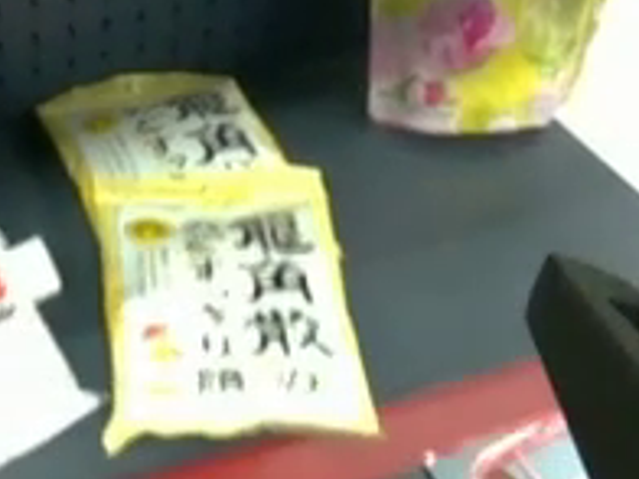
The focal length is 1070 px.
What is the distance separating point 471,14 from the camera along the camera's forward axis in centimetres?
70.7

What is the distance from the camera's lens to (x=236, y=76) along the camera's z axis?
2.471ft

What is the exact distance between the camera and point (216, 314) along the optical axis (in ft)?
1.834

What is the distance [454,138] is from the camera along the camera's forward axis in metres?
0.743

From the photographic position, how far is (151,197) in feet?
2.048

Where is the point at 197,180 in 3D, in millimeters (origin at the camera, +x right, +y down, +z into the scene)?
(-73, -34, 640)

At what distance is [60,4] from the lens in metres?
0.655

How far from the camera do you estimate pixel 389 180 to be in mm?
702

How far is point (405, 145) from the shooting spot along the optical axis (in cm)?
73.1

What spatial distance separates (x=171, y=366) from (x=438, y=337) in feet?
0.520

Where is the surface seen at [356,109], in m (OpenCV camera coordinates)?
(0.020, -0.084, 0.747)

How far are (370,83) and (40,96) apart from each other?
212 millimetres

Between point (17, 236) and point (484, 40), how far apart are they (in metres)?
0.310

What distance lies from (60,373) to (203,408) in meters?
0.073

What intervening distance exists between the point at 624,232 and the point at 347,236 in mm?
167

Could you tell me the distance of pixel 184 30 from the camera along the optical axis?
716mm

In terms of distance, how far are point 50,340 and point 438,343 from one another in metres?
0.211

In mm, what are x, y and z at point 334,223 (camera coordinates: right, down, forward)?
(6, -8, 665)
